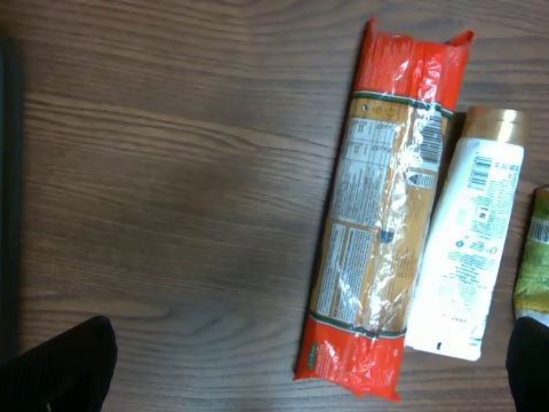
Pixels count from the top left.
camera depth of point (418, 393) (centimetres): 33.1
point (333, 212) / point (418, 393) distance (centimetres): 19.2
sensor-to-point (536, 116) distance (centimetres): 30.7
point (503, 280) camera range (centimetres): 32.0
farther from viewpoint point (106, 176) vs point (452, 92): point (106, 176)
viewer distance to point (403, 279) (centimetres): 28.5
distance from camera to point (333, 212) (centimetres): 29.6
